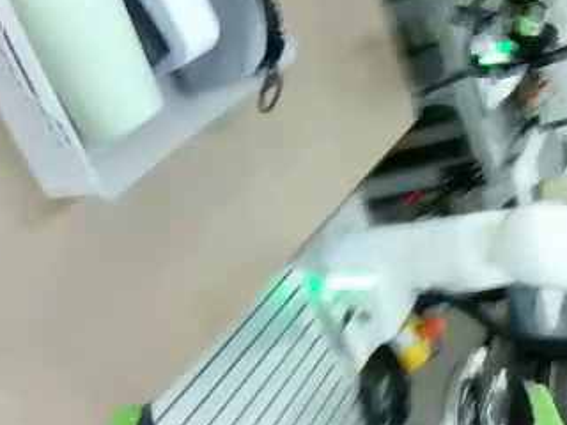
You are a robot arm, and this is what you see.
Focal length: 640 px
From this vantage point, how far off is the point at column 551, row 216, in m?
Roughly 0.784 m.
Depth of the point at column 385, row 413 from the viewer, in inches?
Roughly 42.5 in.
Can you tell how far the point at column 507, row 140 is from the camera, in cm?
Roughly 207.3 cm.
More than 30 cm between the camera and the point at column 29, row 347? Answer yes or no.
Yes.
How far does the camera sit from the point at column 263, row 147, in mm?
Roughly 684 mm.
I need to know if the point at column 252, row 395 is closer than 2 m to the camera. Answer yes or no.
Yes.
